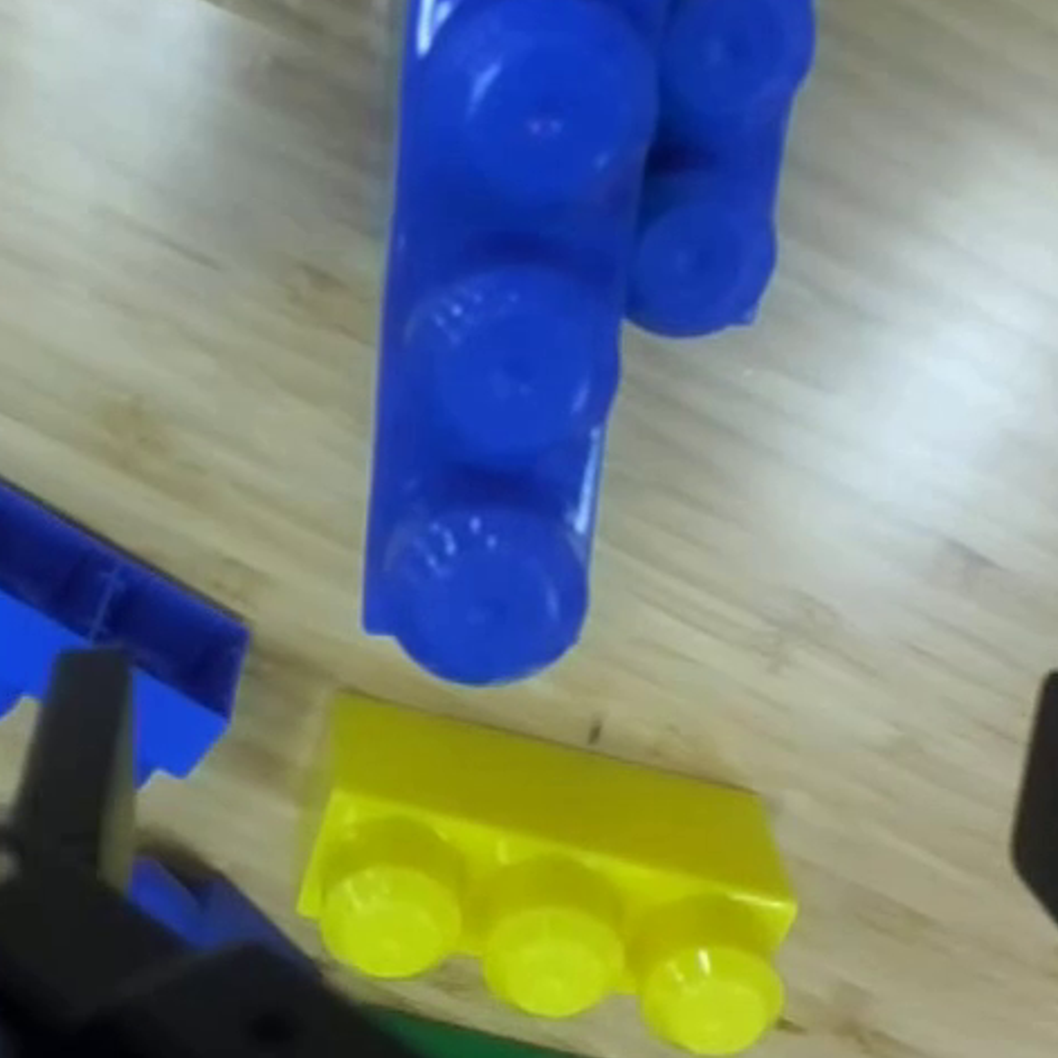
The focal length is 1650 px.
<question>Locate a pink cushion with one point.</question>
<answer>I'd need a view that shows the pink cushion, and this one doesn't.</answer>
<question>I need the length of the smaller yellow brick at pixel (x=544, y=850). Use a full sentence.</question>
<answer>The physical length of the smaller yellow brick at pixel (x=544, y=850) comes to roughly 4 inches.</answer>
